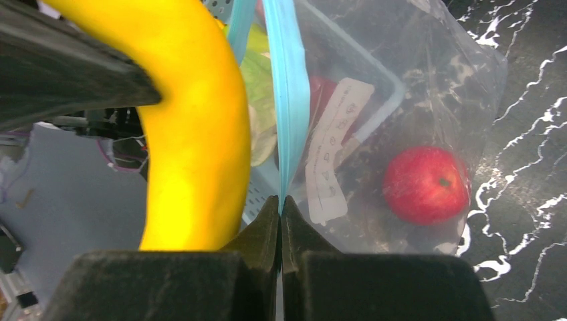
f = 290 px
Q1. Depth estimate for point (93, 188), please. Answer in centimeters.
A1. 53.0 cm

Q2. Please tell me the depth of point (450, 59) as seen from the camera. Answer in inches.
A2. 13.1 in

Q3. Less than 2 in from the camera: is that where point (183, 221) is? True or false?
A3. false

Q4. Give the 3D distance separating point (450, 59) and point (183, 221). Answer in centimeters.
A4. 35.6 cm

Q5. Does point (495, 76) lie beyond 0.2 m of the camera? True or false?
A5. true

